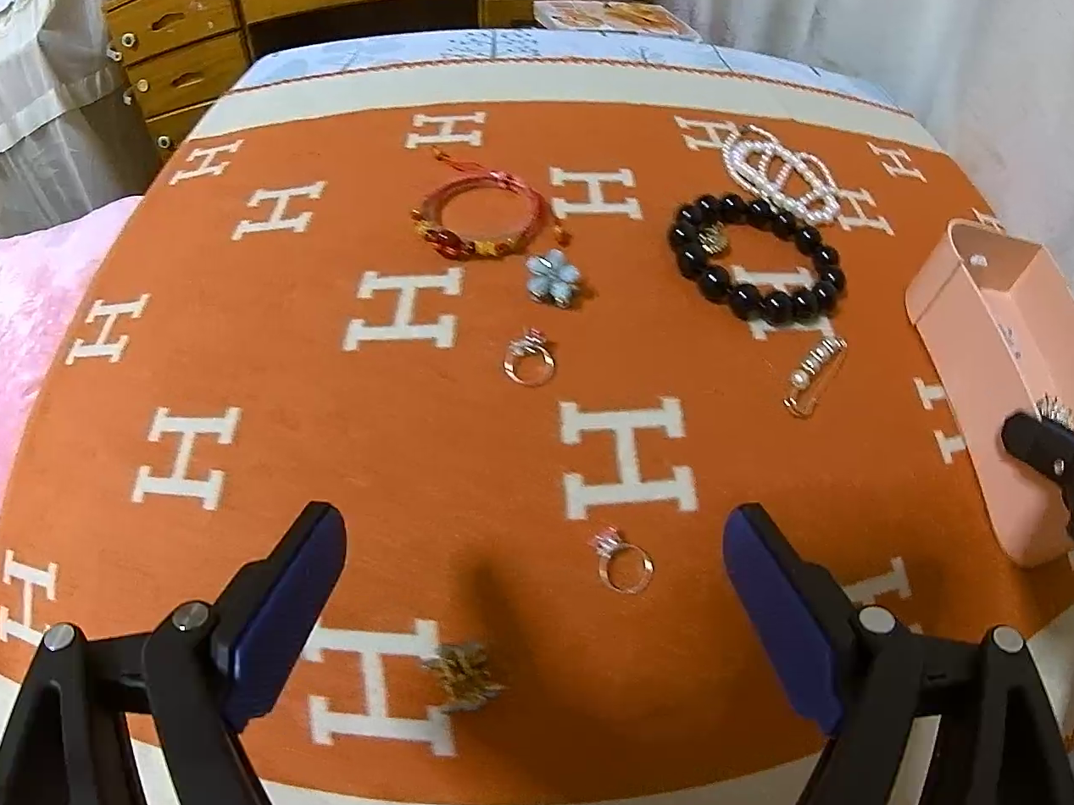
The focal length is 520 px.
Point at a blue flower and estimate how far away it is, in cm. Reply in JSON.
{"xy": [553, 280], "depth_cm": 21.2}
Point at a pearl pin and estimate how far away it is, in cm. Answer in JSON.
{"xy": [816, 377], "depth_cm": 20.1}
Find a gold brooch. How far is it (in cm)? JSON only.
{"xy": [464, 674], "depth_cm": 13.4}
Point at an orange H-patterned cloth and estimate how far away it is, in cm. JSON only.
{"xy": [447, 441], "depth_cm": 18.3}
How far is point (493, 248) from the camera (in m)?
0.23
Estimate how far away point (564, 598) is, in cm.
15.3
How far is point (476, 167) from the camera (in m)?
0.28
